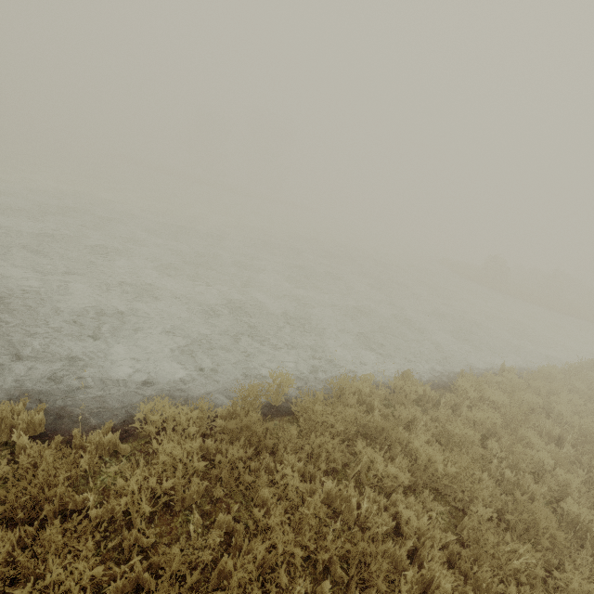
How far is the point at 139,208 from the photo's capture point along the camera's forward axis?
742 inches

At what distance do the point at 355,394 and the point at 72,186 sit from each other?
938 inches

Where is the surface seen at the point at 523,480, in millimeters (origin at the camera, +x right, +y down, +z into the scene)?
(3552, 2869, 4648)

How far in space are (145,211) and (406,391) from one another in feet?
60.7

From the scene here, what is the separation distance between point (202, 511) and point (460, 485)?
150 inches

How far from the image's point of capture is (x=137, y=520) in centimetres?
297

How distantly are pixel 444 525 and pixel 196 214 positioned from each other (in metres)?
22.7

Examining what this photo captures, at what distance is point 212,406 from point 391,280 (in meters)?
16.1

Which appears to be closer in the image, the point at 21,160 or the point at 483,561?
the point at 483,561

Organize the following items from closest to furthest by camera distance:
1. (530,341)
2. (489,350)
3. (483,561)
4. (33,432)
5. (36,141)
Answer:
(483,561) → (33,432) → (489,350) → (530,341) → (36,141)

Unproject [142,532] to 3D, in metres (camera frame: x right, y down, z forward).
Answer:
(-1.59, 2.42, 3.06)

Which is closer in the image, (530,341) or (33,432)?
(33,432)

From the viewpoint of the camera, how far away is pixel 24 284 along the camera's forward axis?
23.0ft

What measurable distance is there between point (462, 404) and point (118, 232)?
13973mm

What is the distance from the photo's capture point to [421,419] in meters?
5.70

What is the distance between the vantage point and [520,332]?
51.3ft

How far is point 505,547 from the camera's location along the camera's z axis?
3279 mm

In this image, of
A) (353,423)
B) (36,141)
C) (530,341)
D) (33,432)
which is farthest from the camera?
(36,141)

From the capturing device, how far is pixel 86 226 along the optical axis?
40.3 ft

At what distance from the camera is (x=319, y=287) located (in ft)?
43.7

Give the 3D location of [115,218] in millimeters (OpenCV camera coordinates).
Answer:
(-9016, -3897, 14758)
